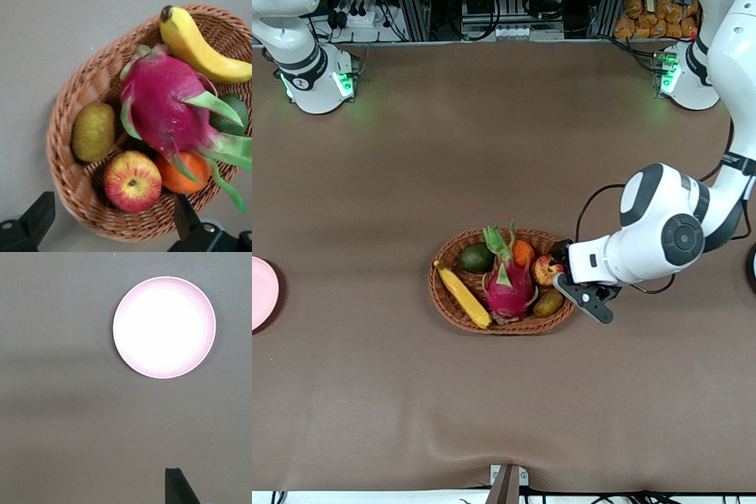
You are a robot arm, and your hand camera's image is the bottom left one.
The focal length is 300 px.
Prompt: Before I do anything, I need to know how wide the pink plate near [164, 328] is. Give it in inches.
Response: 7.8 inches

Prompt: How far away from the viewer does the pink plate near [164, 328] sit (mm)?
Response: 589 millimeters

